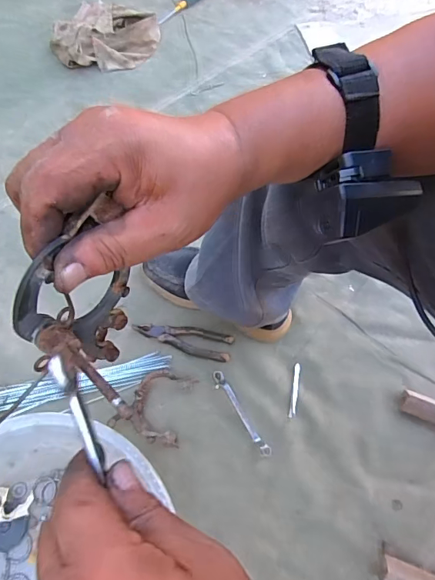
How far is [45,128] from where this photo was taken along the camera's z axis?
0.882m

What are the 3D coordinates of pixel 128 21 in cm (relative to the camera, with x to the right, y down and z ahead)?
(-21.9, -66.7, 101.2)

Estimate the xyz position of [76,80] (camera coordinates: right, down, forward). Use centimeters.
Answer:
(-32.6, -48.6, 94.9)

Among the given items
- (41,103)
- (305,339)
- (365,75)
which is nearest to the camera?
(365,75)

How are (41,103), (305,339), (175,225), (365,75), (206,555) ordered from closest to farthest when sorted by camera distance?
(206,555) < (175,225) < (365,75) < (305,339) < (41,103)

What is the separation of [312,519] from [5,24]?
1219mm

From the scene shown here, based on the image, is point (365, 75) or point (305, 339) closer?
point (365, 75)

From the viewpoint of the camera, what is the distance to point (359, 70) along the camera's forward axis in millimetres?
243

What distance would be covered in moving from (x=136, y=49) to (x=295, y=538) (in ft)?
3.456

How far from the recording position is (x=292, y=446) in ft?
2.275

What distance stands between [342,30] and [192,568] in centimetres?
130.1

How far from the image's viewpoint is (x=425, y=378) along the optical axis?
0.744 m

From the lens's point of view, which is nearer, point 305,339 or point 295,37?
point 305,339

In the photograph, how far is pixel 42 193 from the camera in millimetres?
177

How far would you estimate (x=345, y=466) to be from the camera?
0.692 metres

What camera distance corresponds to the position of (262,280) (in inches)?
23.35

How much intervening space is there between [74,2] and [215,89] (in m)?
0.472

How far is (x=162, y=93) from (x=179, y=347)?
2.055ft

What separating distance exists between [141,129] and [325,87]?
0.380 feet

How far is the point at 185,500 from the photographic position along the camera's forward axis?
643 millimetres

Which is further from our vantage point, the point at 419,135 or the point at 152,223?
the point at 419,135

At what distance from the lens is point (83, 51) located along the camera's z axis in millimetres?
939

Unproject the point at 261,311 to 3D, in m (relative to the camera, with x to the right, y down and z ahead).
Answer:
(0.059, 0.028, 0.626)
